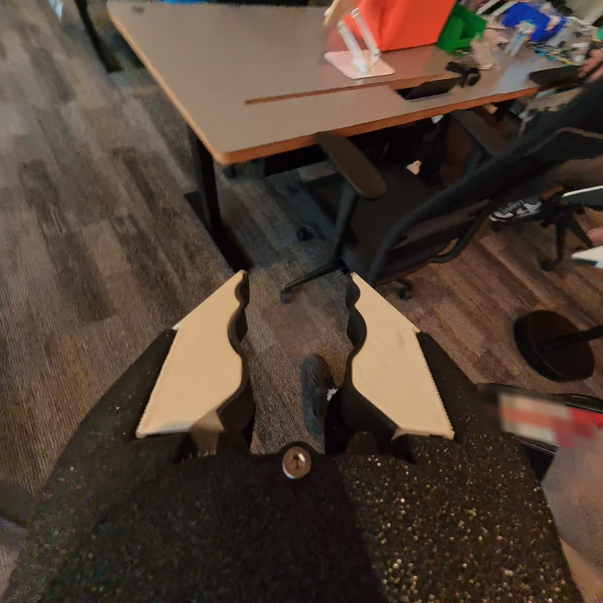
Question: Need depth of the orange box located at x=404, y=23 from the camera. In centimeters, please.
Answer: 92.6 centimeters or so.

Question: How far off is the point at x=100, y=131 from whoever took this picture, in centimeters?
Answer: Looks like 144.9 centimeters.

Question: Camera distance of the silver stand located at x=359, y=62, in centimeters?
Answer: The depth is 84.2 centimeters.

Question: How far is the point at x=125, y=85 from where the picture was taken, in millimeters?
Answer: The camera is 1685 millimeters from the point at x=125, y=85.

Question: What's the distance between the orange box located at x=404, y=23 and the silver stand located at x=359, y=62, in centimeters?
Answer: It comes to 30.1 centimeters.

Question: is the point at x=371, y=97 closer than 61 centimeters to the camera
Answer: No

